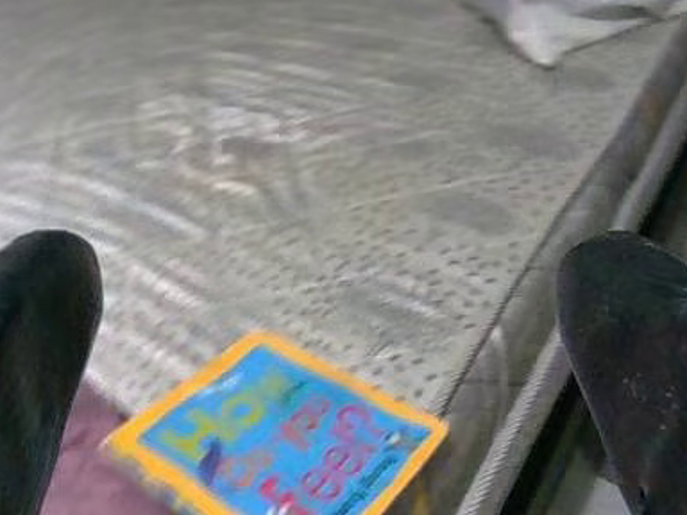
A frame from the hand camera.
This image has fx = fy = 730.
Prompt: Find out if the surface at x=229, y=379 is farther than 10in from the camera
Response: Yes

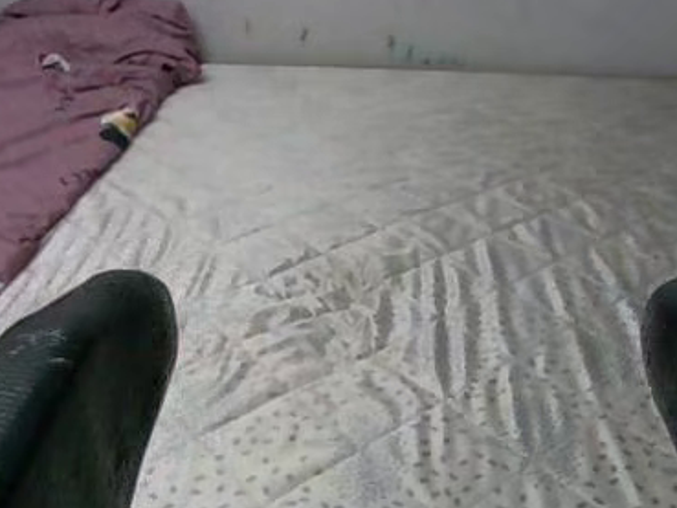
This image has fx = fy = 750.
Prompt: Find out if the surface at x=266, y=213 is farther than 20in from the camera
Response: Yes

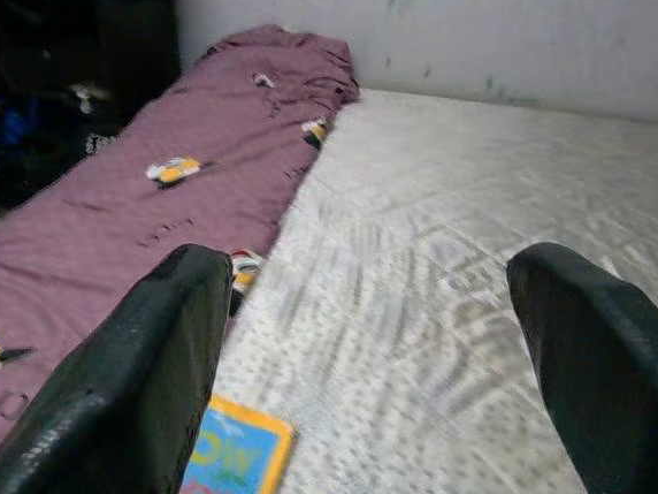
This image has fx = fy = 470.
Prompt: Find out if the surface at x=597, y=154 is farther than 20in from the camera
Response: Yes

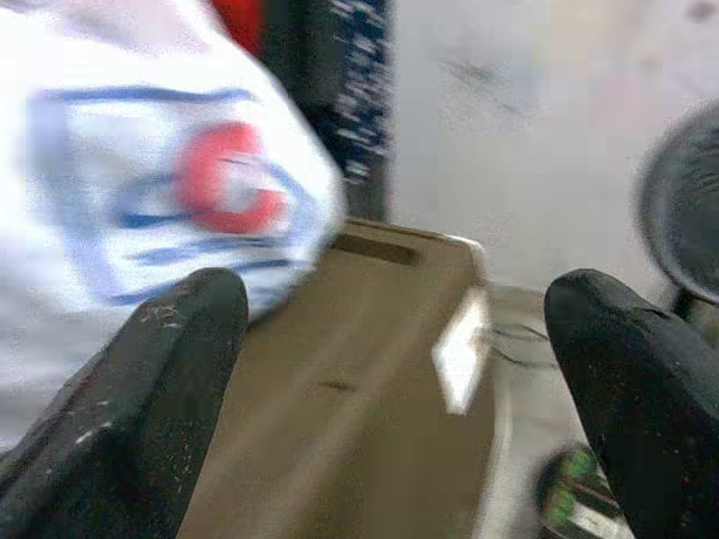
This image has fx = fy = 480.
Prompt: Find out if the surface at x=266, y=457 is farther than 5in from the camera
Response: Yes

